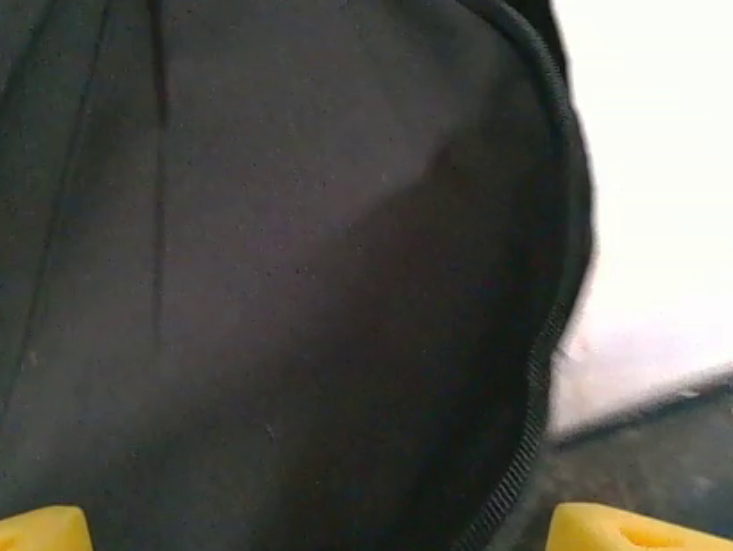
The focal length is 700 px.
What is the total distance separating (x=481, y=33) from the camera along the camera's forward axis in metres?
0.255

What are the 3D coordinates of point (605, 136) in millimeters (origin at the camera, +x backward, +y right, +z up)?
(-394, 129, 75)

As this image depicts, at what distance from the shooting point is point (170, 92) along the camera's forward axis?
0.696ft

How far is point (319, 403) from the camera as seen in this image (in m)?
0.201

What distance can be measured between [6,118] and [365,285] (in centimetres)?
11.6

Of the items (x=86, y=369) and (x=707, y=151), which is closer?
(x=86, y=369)

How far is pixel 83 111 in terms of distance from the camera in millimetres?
201

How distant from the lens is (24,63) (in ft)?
0.650

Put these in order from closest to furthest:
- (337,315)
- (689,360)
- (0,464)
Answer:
(0,464)
(337,315)
(689,360)

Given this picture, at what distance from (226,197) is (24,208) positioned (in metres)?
0.057

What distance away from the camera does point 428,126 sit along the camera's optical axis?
0.242 meters

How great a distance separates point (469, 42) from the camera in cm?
25.3

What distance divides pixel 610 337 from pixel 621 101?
13.6 centimetres

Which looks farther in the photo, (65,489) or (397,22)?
(397,22)

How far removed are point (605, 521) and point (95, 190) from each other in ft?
0.532

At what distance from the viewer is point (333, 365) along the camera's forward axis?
0.678 ft

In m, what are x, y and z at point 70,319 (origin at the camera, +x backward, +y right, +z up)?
(-0.184, -0.080, -0.012)

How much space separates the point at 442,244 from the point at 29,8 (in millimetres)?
145

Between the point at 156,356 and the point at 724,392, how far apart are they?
0.297 metres

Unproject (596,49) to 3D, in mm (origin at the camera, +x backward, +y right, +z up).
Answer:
(-407, 129, 128)

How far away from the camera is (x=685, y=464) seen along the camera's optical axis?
13.61 inches

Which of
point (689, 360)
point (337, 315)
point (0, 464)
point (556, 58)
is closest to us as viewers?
point (0, 464)

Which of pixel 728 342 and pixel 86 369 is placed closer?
pixel 86 369
